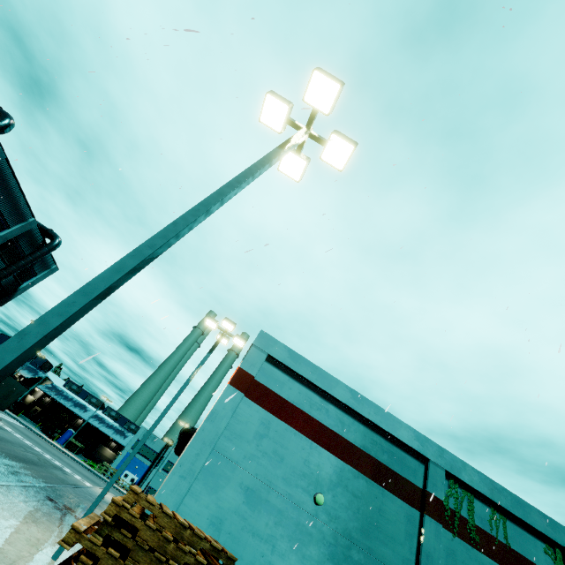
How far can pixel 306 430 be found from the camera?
13.8 metres

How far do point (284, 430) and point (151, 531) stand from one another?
33.3 ft

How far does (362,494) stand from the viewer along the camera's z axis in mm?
12953

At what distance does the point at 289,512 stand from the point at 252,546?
1.78 m

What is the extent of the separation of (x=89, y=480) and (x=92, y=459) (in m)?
35.4

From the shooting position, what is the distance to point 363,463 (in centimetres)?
1373

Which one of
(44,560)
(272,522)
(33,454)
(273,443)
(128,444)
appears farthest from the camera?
(128,444)

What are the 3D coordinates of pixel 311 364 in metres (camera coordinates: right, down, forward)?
(1.58, 4.50, 15.56)

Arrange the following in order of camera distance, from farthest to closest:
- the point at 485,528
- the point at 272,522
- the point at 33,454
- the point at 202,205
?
the point at 33,454 → the point at 485,528 → the point at 272,522 → the point at 202,205

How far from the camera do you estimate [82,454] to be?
60.5 meters

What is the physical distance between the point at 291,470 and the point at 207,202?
1280cm

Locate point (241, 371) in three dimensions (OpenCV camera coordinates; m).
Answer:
(-2.05, 4.44, 14.12)

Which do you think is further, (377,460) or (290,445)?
(377,460)

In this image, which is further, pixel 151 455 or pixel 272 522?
pixel 151 455

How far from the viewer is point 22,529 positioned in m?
9.60

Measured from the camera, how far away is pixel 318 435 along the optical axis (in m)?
13.8

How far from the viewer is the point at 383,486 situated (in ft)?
44.1

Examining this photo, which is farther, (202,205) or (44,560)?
(44,560)

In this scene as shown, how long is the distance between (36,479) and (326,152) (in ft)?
87.6

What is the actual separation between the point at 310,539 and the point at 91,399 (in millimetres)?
80046

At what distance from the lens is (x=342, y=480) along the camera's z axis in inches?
512

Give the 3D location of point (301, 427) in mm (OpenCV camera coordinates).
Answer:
(923, 7064, 13742)

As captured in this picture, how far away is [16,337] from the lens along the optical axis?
244cm
